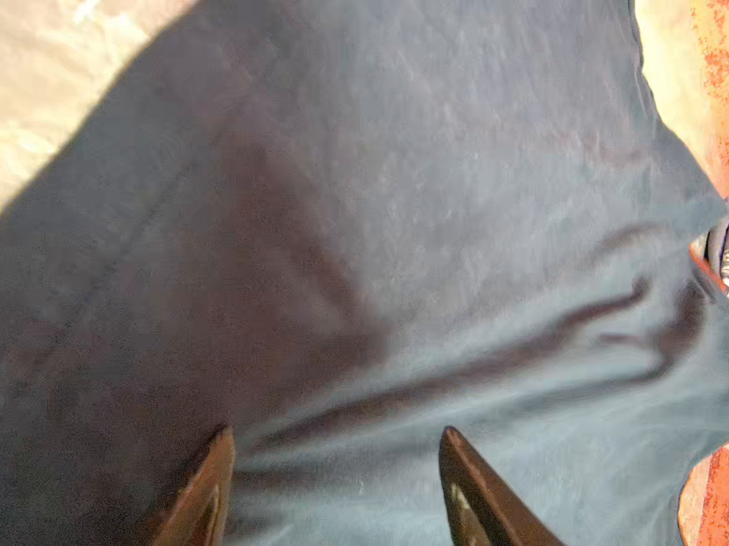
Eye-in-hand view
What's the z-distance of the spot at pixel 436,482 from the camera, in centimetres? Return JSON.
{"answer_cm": 14.9}

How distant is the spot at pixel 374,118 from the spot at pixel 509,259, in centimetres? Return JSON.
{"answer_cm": 9.6}

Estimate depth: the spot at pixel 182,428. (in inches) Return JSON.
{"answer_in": 3.4}

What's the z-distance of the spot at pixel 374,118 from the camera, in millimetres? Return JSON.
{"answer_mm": 118}

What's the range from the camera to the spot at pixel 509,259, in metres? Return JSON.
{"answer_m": 0.164}

